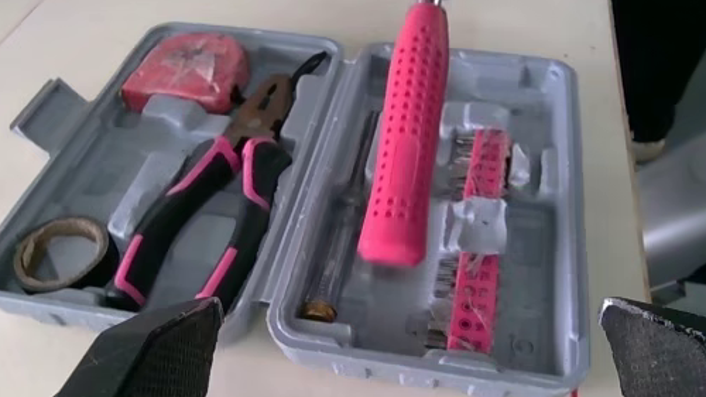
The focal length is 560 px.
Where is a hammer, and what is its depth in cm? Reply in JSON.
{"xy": [404, 133], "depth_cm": 20.5}
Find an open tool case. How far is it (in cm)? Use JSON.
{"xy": [404, 366], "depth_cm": 20.1}
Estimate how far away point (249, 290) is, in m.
0.223
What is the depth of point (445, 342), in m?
0.214
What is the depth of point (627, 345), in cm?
9.4
